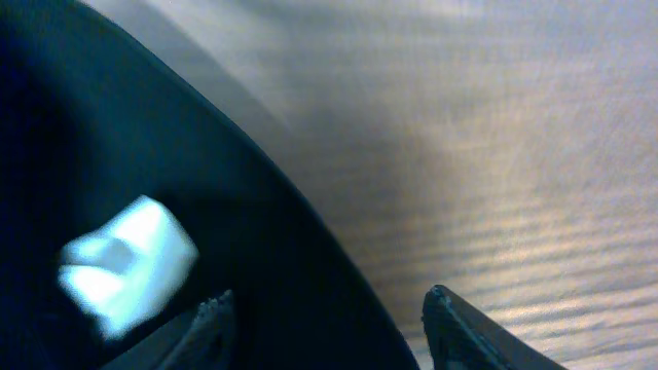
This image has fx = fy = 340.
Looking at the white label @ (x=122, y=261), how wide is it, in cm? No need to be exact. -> about 5 centimeters
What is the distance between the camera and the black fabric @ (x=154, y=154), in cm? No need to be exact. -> about 13 centimeters
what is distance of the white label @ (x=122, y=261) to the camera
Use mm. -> about 110 millimeters
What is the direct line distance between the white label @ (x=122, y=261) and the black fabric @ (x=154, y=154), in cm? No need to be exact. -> about 4 centimeters
